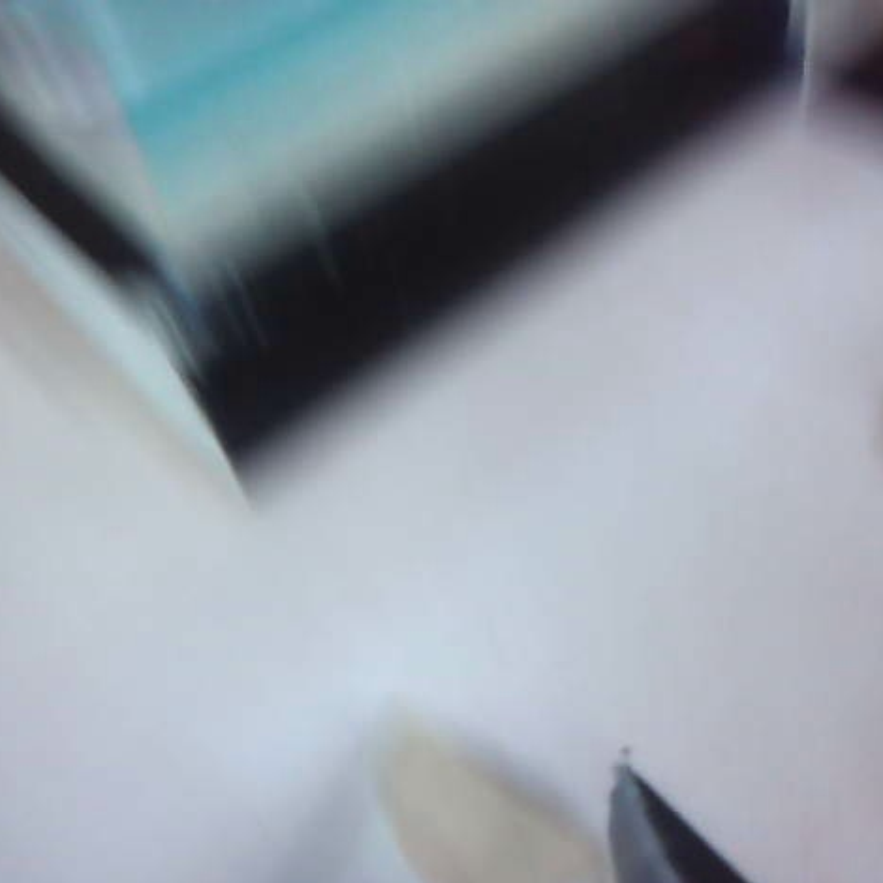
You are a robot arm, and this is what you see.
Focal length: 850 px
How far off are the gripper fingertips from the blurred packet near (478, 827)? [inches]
roughly 4.9 inches

